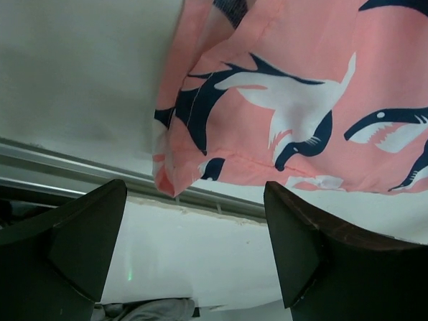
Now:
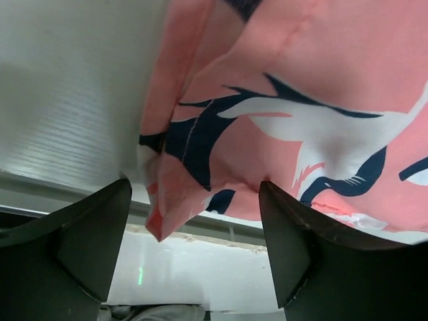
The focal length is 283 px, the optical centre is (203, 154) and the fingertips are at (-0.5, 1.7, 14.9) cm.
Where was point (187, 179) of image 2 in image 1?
[190, 143]
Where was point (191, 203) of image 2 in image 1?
[192, 166]
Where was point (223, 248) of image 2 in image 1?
[213, 220]
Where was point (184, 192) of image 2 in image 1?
[187, 155]
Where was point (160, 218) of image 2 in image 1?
[168, 180]
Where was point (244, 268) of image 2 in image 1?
[231, 245]
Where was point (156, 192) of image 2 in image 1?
[164, 159]
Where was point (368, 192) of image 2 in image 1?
[324, 151]
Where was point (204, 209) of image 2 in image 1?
[201, 176]
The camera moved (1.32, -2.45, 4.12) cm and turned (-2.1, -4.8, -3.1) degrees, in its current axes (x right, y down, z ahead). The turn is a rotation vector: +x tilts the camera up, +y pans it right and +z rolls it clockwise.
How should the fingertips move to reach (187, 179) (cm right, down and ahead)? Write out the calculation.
Same point in image 1: (190, 143)
Lens distortion: small
Corrected for the turn = (190, 143) rotated by (2.1, 4.8, 3.1) degrees = (215, 133)
Shift in y = 133 − 179 = -46 px
Pixels from centre = 133 − 154 = -21 px
Depth = (focal length × move down − pixels from centre × move ahead) / shift = (283 × (-2.45) − (-21) × 4.12) / (-46) = (-693.35 − (-86.52)) / (-46) = -606.83 / (-46) = 13.2 cm
Right of the camera = (x − centre x) × depth / focal length = (187 − 203) × 13.2 / 283 = -0.7 cm
Down from the camera = (y − centre y) × depth / focal length = (179 − 154) × 13.2 / 283 = 1.2 cm
From the fingertips = (right, down, depth) − fingertips = (-0.7, 1.2, 13.2) − (-0.5, 1.7, 14.9) = (-0.2, -0.5, -1.7) cm
If I closed now, would that point be between the fingertips? maybe
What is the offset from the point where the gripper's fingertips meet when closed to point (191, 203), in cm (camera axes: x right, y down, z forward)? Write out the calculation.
Same point in image 1: (192, 166)
Lens distortion: small
Corrected for the turn = (192, 166) rotated by (2.1, 4.8, 3.1) degrees = (215, 156)
Shift in y = 156 − 203 = -47 px
Pixels from centre = 156 − 154 = 2 px
Depth = (focal length × move down − pixels from centre × move ahead) / shift = (283 × (-2.45) − 2 × 4.12) / (-47) = (-693.35 − 8.24) / (-47) = -701.59 / (-47) = 14.9 cm
Right of the camera = (x − centre x) × depth / focal length = (191 − 203) × 14.9 / 283 = -0.6 cm
Down from the camera = (y − centre y) × depth / focal length = (203 − 154) × 14.9 / 283 = 2.6 cm
From the fingertips = (right, down, depth) − fingertips = (-0.6, 2.6, 14.9) − (-0.5, 1.7, 14.9) = (-0.1, 0.9, 0.0) cm
If I closed now, would that point be between the fingertips? yes
